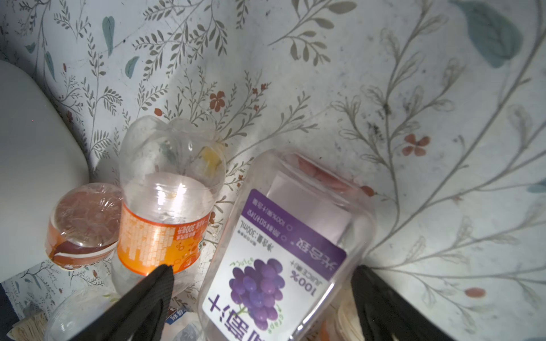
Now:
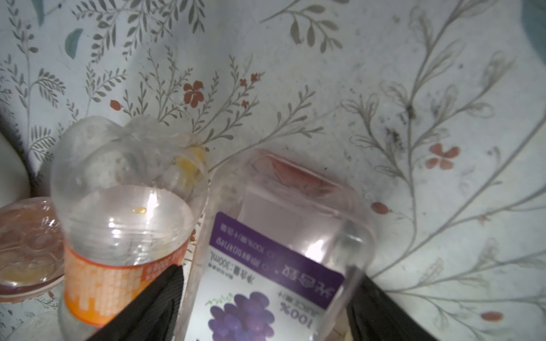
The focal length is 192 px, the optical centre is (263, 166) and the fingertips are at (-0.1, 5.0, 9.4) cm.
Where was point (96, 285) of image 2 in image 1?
[142, 238]
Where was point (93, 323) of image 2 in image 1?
[137, 271]
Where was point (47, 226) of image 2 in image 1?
[103, 205]
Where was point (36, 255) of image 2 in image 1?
[95, 226]
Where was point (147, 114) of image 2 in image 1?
[182, 118]
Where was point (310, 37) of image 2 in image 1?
[306, 54]
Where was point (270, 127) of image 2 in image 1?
[275, 125]
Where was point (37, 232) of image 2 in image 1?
[96, 209]
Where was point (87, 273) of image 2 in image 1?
[137, 228]
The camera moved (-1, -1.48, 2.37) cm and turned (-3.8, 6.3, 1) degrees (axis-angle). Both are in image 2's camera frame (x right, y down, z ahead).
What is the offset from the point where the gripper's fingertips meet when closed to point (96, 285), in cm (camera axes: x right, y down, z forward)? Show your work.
Same point in image 1: (142, 238)
Lens distortion: small
Without the rotation = (142, 238) rotated by (3.8, -6.3, -1) degrees = (115, 231)
Disparity in y = 231 - 285 = -54 px
Pixels from centre = 231 - 166 = 65 px
Depth = (focal length * move down - pixels from centre * move ahead) / disparity = (192 * (-1.48) - 65 * 2.37) / (-54) = (-284.16 - 154.05) / (-54) = -438.21 / (-54) = 8.1 cm
Right of the camera ~ -7.1 cm
Down from the camera ~ 4.7 cm
From the fingertips = (right, down, depth) - fingertips = (-7.1, 4.7, 8.1) - (-0.1, 5.0, 9.4) = (-7.0, -0.3, -1.3) cm
Between the fingers? no
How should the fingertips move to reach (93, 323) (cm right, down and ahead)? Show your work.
Same point in image 1: (137, 271)
Lens distortion: small
Without the rotation = (137, 271) rotated by (3.8, -6.3, -1) degrees = (112, 265)
Disparity in y = 265 - 323 = -58 px
Pixels from centre = 265 - 166 = 99 px
Depth = (focal length * move down - pixels from centre * move ahead) / disparity = (192 * (-1.48) - 99 * 2.37) / (-58) = (-284.16 - 234.63) / (-58) = -518.79 / (-58) = 8.9 cm
Right of the camera ~ -7.9 cm
Down from the camera ~ 6.9 cm
From the fingertips = (right, down, depth) - fingertips = (-7.9, 6.9, 8.9) - (-0.1, 5.0, 9.4) = (-7.8, 1.9, -0.5) cm
Between the fingers? no
